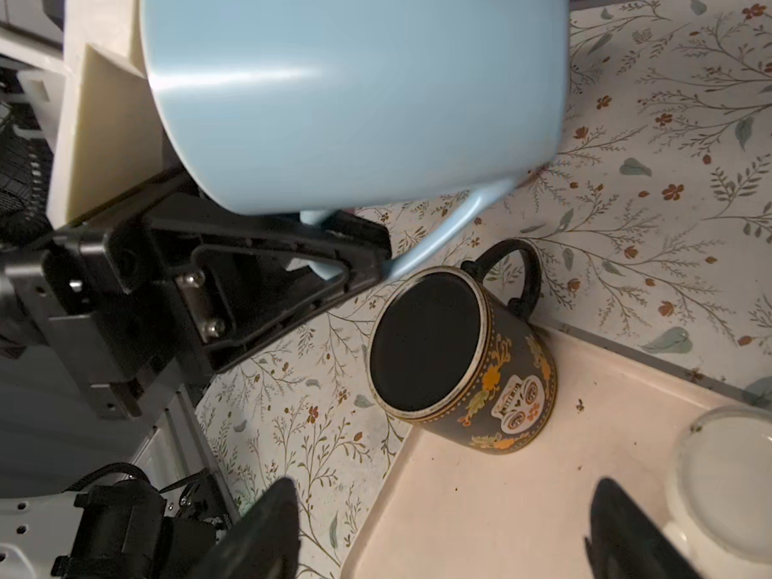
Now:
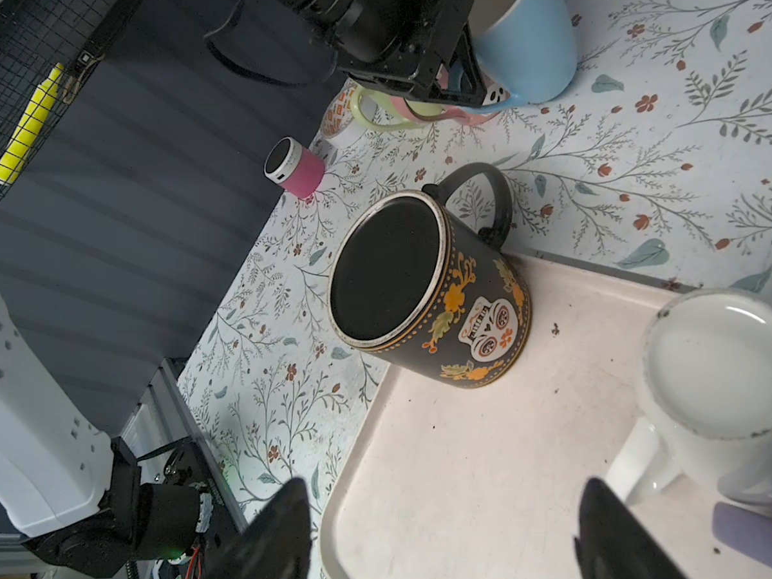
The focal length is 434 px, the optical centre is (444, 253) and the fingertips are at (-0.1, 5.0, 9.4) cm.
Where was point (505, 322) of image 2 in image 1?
[534, 397]
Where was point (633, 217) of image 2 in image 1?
[658, 303]
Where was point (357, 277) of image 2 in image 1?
[397, 345]
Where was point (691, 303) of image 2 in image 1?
[723, 423]
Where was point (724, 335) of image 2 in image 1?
[756, 463]
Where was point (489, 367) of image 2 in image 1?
[515, 438]
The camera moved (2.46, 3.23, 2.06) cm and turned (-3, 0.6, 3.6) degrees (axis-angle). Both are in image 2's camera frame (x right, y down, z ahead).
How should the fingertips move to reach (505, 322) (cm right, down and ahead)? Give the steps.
Same point in image 1: (534, 397)
Lens distortion: small, but non-square pixels can throw off triangulation
Depth by eye ≈ 29.4 cm
Right of the camera ≈ 4.1 cm
Down from the camera ≈ 4.4 cm
From the fingertips = (right, down, depth) - fingertips = (4.1, 4.4, 29.4) - (-0.1, 5.0, 9.4) = (4.2, -0.6, 20.0) cm
If I closed now, would that point be between the fingertips? no
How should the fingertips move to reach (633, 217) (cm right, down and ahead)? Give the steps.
Same point in image 1: (658, 303)
Lens distortion: small, but non-square pixels can throw off triangulation
Depth by eye ≈ 31.3 cm
Right of the camera = (x - centre x) × depth / focal length = (633 - 444) × 31.3 / 434 = 13.6 cm
Down from the camera = (y - centre y) × depth / focal length = (217 - 253) × 31.3 / 434 = -2.6 cm
From the fingertips = (right, down, depth) - fingertips = (13.6, -2.6, 31.3) - (-0.1, 5.0, 9.4) = (13.7, -7.6, 21.9) cm
If I closed now, would that point be between the fingertips? no
